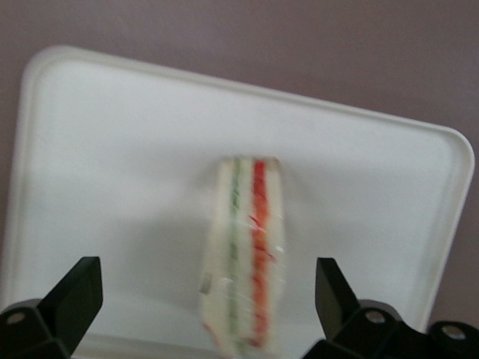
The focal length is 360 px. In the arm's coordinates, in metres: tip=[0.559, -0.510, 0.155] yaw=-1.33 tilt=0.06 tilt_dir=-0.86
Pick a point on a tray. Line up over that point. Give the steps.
Tray: at (125, 139)
Where the gripper would land: (214, 182)
Offset right in the image: about -0.074 m
Offset up in the image: about 0.039 m
Image right, in the arm's axes = (cos(yaw), sin(yaw)) = (cos(-1.33), sin(-1.33)) = (0.238, -0.971)
Image up, in the arm's axes = (-sin(yaw), cos(yaw)) = (0.971, 0.238)
Move = offset right * image right + offset up * image up = -0.074 * (0.238, -0.971) + 0.039 * (0.971, 0.238) = (0.020, 0.081) m
Goal = tip + move = (0.559, -0.510) + (0.020, 0.081) = (0.579, -0.429) m
Distance to move = sqrt(0.020^2 + 0.081^2) = 0.083 m
Lined up before the move (within 0.02 m)? 0.083 >= 0.02, so no
